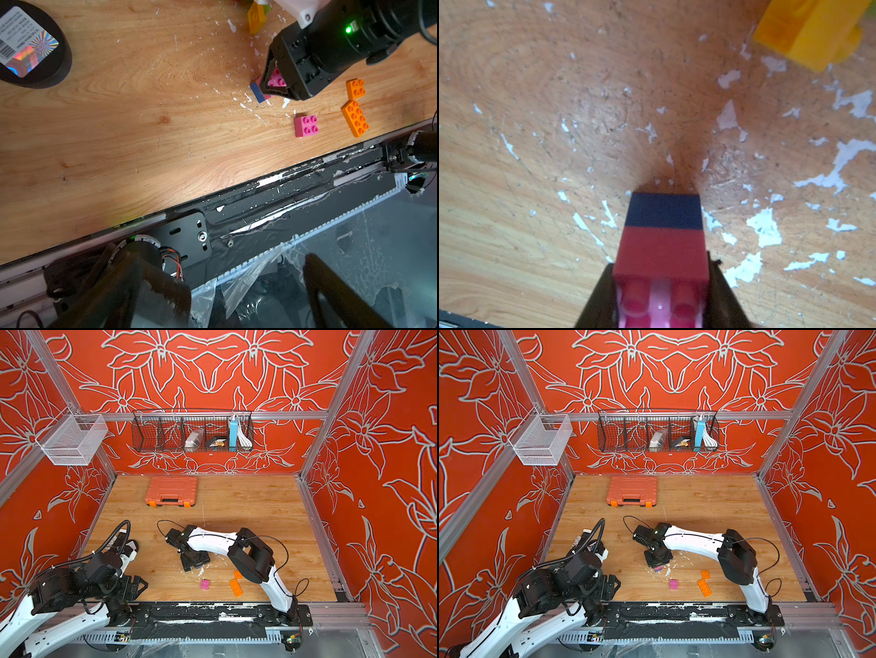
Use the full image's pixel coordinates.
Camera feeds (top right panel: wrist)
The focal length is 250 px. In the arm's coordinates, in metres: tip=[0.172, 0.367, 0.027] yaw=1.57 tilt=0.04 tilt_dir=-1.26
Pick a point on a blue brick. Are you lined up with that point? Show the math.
Blue brick: pixel (663, 210)
Where the gripper would land: (664, 276)
Error right in the picture ≈ -0.001 m
Error up in the picture ≈ 0.022 m
Picture right, in the arm's axes = (cos(yaw), sin(yaw)) = (cos(1.57), sin(1.57)) = (0.001, 1.000)
Picture up, in the arm's axes = (-sin(yaw), cos(yaw)) = (-1.000, 0.001)
Move = error right * picture right + error up * picture up = -0.001 * (0.001, 1.000) + 0.022 * (-1.000, 0.001) = (-0.022, -0.001) m
Goal = tip + move = (0.172, 0.367) + (-0.022, -0.001) = (0.150, 0.366) m
Distance to move = sqrt((-0.022)^2 + (-0.001)^2) = 0.022 m
Lined up (within 0.02 m)? 0.022 >= 0.02, so no
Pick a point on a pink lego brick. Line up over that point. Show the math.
Pink lego brick: pixel (662, 263)
Where the gripper would land: (664, 276)
Error right in the picture ≈ 0.000 m
Error up in the picture ≈ 0.020 m
Picture right, in the arm's axes = (cos(yaw), sin(yaw)) = (cos(1.57), sin(1.57)) = (0.001, 1.000)
Picture up, in the arm's axes = (-sin(yaw), cos(yaw)) = (-1.000, 0.001)
Move = error right * picture right + error up * picture up = 0.000 * (0.001, 1.000) + 0.020 * (-1.000, 0.001) = (-0.020, 0.000) m
Goal = tip + move = (0.172, 0.367) + (-0.020, 0.000) = (0.152, 0.367) m
Distance to move = sqrt((-0.020)^2 + 0.000^2) = 0.02000 m
Already lined up (within 0.02 m)? 0.02000 >= 0.02, so no
